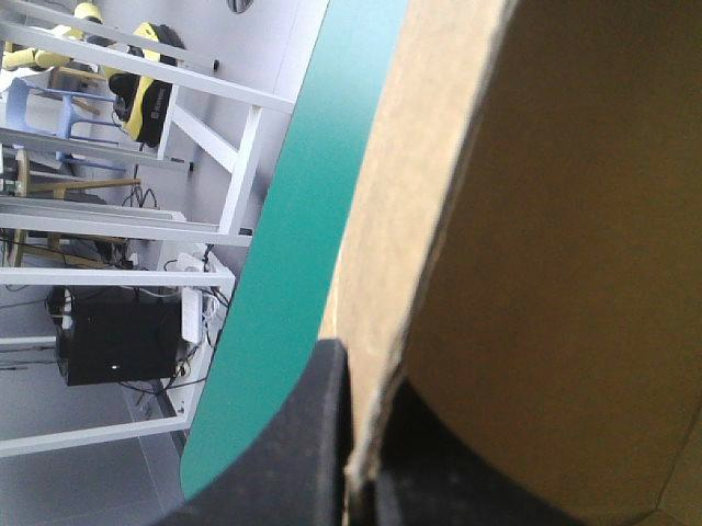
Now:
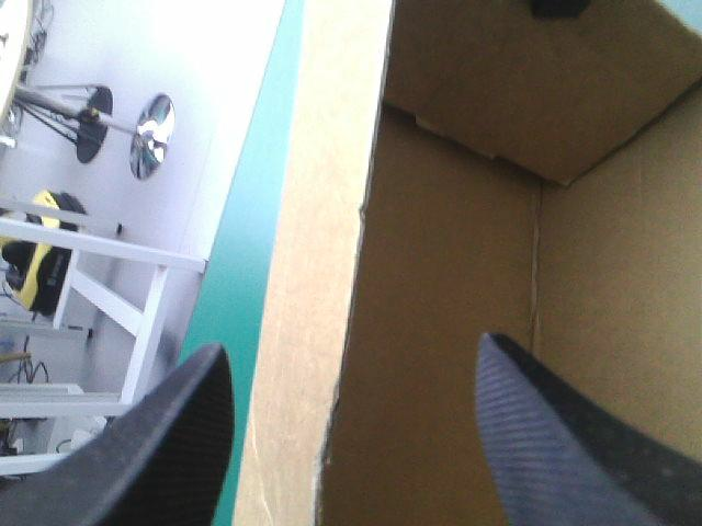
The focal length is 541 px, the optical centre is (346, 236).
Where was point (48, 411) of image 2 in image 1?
[157, 234]
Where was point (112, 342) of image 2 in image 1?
[210, 176]
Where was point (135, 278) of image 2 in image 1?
[231, 117]
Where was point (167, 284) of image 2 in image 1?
[260, 124]
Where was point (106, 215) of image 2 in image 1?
[204, 50]
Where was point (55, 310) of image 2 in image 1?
[159, 142]
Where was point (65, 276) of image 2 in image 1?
[166, 110]
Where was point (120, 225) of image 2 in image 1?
[216, 61]
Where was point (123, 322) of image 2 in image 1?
[219, 159]
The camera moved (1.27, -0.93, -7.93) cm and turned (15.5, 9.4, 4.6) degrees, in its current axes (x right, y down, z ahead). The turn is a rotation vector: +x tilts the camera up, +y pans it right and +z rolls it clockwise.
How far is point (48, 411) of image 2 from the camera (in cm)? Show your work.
Same point in image 1: (157, 234)
Lens distortion: small
Corrected for the turn = (157, 234) rotated by (-15.5, -9.4, -4.6) degrees = (46, 411)
Disparity in x = 46 - 48 = -2 px, too small to triangulate
Depth by eye ≈ 216.6 cm
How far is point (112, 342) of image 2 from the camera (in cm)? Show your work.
Same point in image 1: (210, 176)
Lens distortion: small
Corrected for the turn = (210, 176) rotated by (-15.5, -9.4, -4.6) degrees = (110, 340)
Disparity in x = 110 - 112 = -2 px, too small to triangulate
Depth by eye ≈ 295.6 cm
